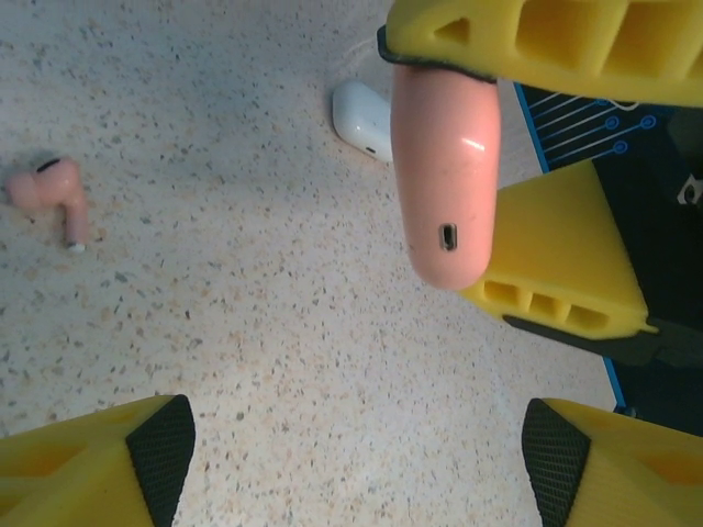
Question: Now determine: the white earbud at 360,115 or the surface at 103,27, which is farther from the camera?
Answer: The white earbud at 360,115

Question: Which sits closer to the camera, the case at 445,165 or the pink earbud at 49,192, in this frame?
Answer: The case

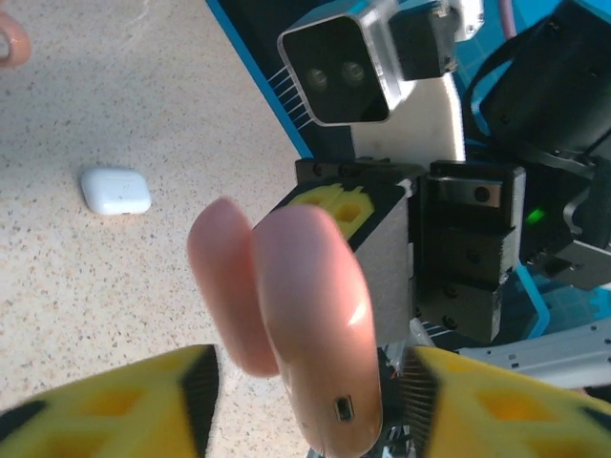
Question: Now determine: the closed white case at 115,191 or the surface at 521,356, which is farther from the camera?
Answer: The surface at 521,356

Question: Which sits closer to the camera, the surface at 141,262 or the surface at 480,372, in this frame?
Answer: The surface at 480,372

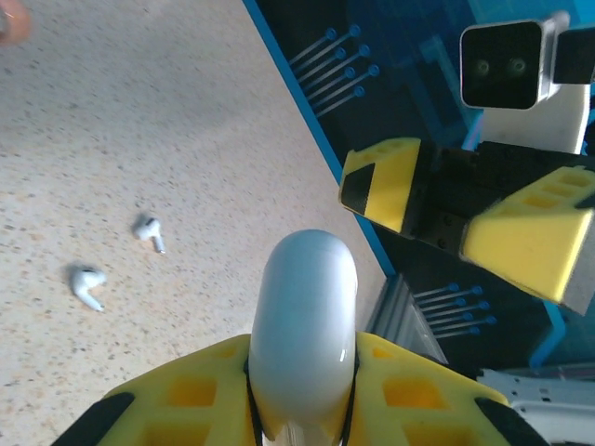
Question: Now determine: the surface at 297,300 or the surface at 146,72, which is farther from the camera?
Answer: The surface at 146,72

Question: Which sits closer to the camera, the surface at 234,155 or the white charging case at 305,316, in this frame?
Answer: The white charging case at 305,316

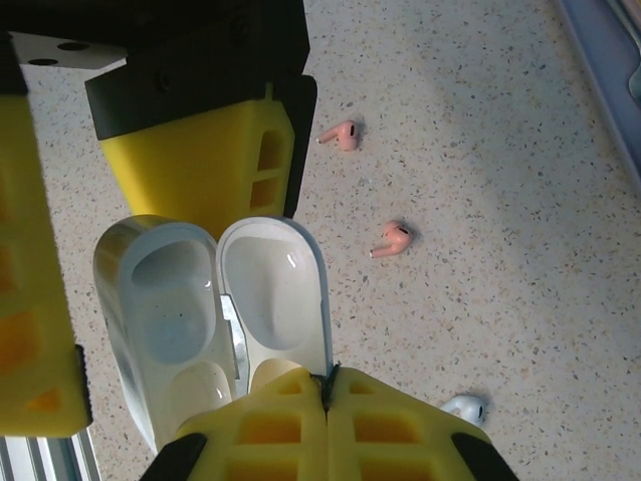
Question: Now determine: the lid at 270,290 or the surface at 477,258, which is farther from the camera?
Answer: The surface at 477,258

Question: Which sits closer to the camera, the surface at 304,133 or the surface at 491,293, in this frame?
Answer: The surface at 304,133

